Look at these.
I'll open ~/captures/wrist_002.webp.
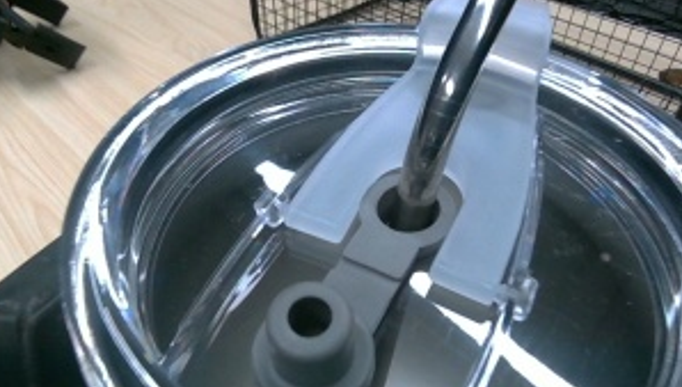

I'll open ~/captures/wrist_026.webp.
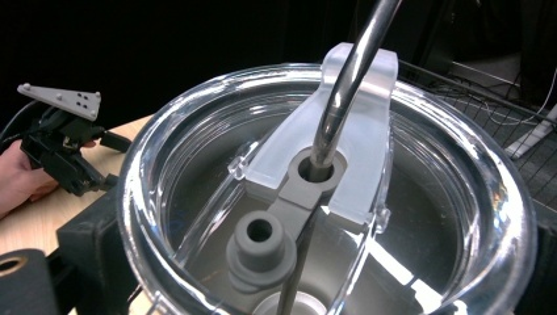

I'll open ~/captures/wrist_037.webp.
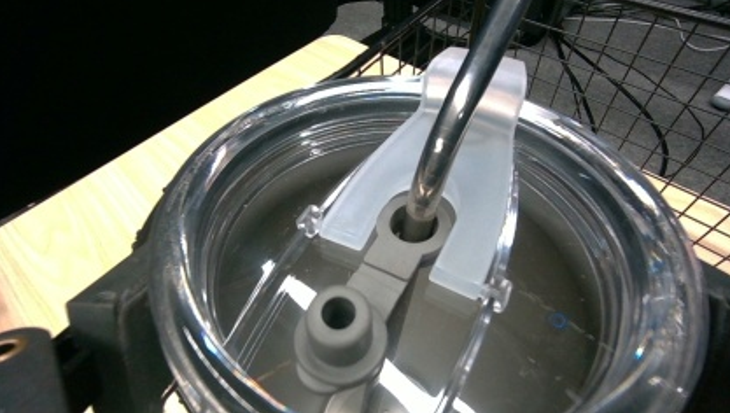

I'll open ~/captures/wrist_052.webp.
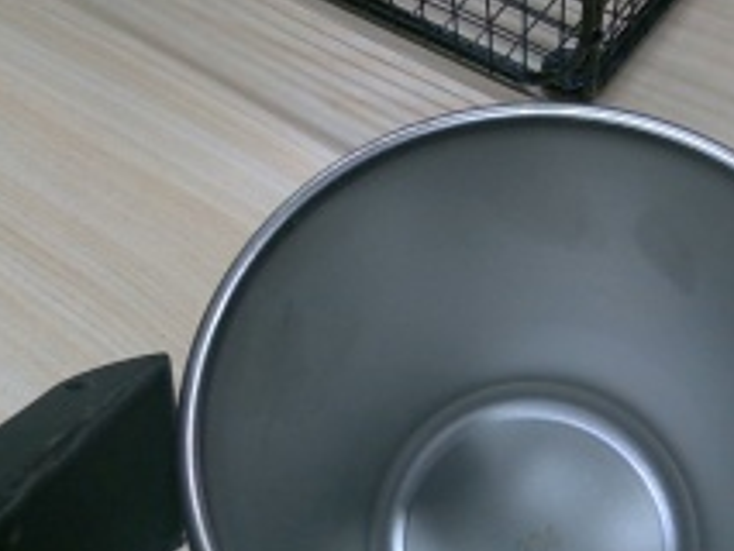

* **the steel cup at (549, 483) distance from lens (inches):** 4.4
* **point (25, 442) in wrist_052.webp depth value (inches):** 2.8
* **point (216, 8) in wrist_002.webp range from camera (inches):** 20.4
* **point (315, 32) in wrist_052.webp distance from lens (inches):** 10.7
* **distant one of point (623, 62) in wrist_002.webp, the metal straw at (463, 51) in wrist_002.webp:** point (623, 62) in wrist_002.webp
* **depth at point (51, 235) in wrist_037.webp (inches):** 12.1
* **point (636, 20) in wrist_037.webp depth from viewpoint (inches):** 58.3
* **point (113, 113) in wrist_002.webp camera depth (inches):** 14.7
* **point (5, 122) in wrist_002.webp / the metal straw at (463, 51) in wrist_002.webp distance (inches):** 15.6
